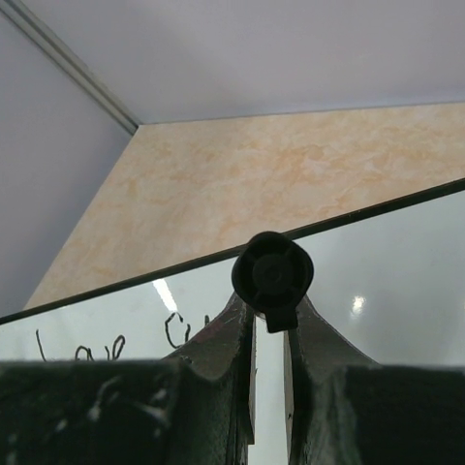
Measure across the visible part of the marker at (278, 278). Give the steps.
Physical size ≈ 1.7 cm
Edge pixels: (248, 304), (307, 254)
Apparent size = √((307 − 248)² + (304 − 254)²) = 77 px
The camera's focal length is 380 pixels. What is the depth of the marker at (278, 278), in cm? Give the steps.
Depth = focal length × physical size ÷ apparent size = 380 × 1.7 ÷ 77 = 8.4 cm
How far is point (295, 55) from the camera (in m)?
0.529
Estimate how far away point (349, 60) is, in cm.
50.4
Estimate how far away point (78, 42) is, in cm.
67.6
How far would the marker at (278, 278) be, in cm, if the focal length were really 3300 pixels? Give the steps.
Depth = focal length × physical size ÷ apparent size = 3300 × 1.7 ÷ 77 = 72.9 cm
